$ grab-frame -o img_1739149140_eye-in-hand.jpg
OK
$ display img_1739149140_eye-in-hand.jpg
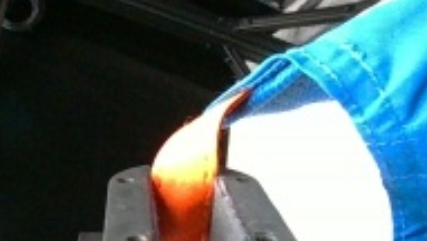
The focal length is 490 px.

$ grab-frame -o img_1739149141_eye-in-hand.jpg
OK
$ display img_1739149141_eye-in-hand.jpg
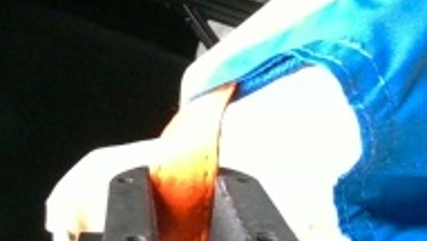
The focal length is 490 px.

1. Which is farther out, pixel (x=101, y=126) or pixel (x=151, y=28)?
pixel (x=151, y=28)
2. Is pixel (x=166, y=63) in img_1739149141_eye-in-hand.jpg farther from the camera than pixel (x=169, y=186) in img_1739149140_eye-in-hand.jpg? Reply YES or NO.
YES
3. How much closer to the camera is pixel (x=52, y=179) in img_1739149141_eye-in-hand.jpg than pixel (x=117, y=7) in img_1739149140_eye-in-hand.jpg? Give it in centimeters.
29
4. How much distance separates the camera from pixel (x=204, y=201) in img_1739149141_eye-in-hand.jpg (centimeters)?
11
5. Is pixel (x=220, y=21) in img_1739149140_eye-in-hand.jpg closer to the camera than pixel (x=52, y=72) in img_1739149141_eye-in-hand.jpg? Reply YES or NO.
NO
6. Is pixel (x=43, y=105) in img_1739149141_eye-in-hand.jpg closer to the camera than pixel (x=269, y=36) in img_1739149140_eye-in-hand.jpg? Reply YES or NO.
YES
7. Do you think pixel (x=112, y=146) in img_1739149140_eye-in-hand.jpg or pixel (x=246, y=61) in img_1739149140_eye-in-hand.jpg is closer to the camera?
pixel (x=112, y=146) in img_1739149140_eye-in-hand.jpg
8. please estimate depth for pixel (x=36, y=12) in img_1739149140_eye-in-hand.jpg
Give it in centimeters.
149
